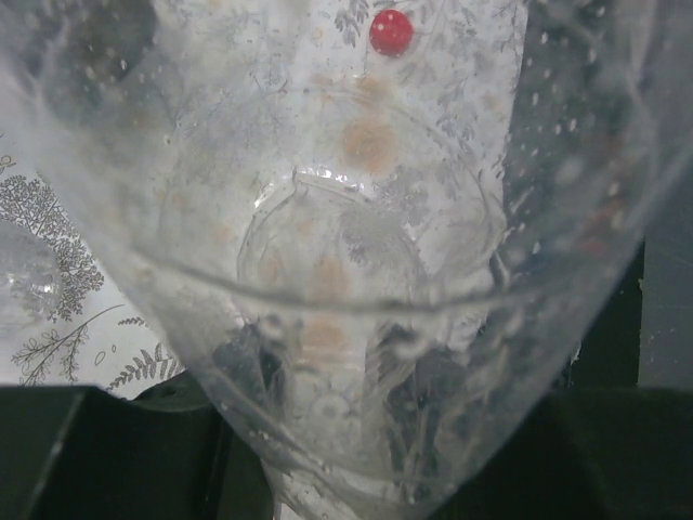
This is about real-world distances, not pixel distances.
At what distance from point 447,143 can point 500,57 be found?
0.099 m

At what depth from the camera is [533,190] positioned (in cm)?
33.6

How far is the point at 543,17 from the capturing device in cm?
35.5

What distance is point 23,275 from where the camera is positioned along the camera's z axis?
0.826 feet

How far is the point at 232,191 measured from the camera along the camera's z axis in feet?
0.953

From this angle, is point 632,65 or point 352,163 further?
point 632,65

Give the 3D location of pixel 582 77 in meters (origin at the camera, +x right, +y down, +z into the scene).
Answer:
(0.209, -0.159, 0.359)

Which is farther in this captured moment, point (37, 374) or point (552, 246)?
point (552, 246)

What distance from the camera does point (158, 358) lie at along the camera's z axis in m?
0.257

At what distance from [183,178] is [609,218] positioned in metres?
0.340

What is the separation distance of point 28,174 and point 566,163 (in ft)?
1.293

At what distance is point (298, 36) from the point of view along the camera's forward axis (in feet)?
1.067

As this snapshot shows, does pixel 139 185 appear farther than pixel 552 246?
No

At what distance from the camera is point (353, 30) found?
33.1 centimetres

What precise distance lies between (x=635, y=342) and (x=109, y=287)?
14.64 inches

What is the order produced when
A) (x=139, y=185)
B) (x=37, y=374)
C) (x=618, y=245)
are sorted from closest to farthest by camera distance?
(x=37, y=374), (x=139, y=185), (x=618, y=245)

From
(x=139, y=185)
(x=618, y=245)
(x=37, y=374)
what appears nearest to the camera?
(x=37, y=374)

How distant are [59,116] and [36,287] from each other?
0.112 m

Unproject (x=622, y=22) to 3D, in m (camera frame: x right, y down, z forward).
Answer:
(0.242, -0.206, 0.358)

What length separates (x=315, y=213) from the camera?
11.41 inches

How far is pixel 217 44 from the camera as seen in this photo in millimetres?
312

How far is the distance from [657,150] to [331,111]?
28.7 cm

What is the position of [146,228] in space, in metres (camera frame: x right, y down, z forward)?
(-0.126, -0.024, 0.279)
